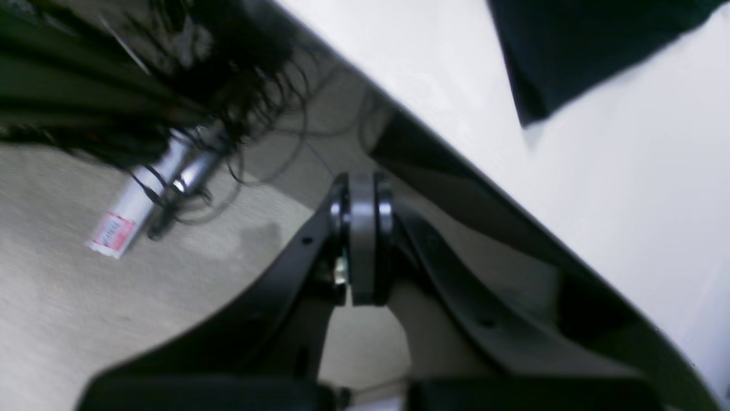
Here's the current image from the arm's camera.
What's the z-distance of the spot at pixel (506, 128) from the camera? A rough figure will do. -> 19 centimeters
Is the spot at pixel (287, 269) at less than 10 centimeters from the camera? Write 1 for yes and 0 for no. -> 1
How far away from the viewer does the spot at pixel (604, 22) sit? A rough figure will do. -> 19 centimeters
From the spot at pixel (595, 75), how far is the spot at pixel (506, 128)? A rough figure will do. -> 8 centimeters
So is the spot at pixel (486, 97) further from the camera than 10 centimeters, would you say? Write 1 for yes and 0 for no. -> 1
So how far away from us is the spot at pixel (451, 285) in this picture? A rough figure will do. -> 7 centimeters
